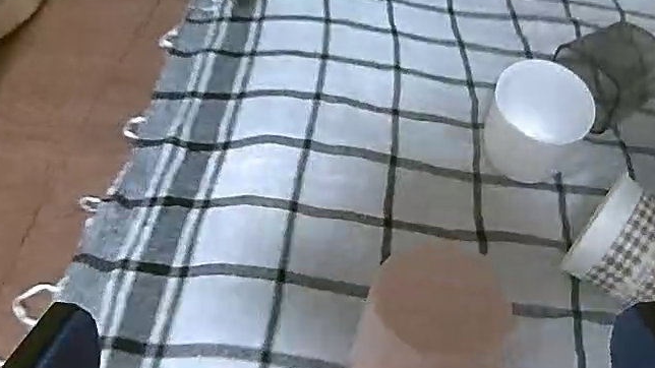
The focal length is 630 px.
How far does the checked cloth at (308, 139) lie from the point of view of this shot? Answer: Around 43.6 cm.
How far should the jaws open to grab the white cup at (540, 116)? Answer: 6.1 cm or so.
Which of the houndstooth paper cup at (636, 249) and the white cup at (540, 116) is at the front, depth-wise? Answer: The houndstooth paper cup, I think.
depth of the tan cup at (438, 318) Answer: The tan cup at (438, 318) sits about 23.2 cm away.
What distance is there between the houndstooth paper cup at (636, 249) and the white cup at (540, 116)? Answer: Around 10.6 cm, point to point.
